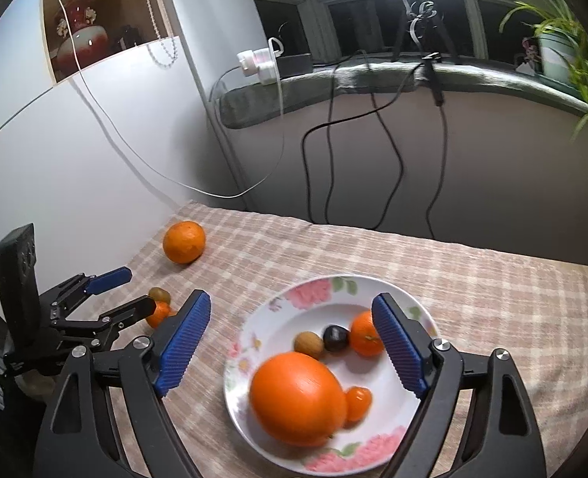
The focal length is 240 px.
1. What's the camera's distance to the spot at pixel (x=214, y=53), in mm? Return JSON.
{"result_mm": 444}
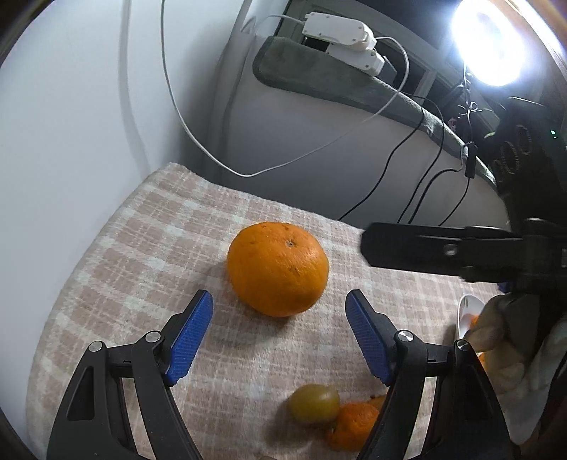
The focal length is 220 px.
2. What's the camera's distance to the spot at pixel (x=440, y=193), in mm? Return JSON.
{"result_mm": 365}
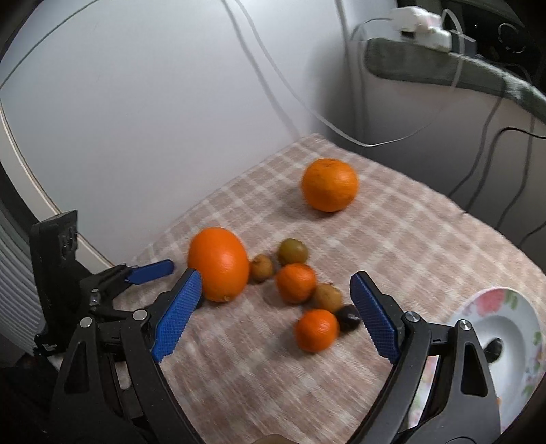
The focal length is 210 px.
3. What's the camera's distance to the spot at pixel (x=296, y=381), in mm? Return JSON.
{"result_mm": 136}
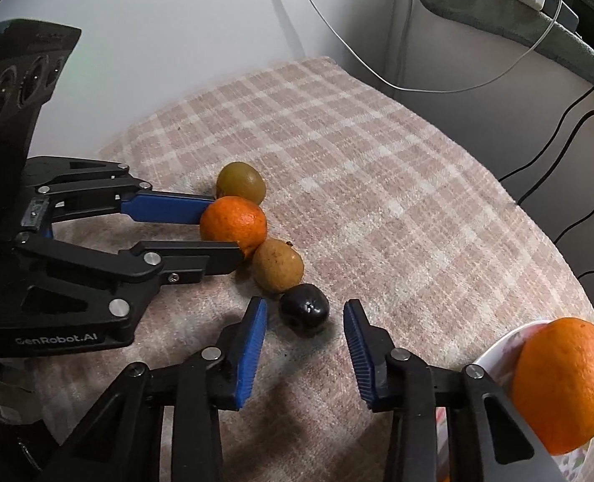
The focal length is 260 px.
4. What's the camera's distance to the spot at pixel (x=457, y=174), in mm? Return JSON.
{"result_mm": 185}
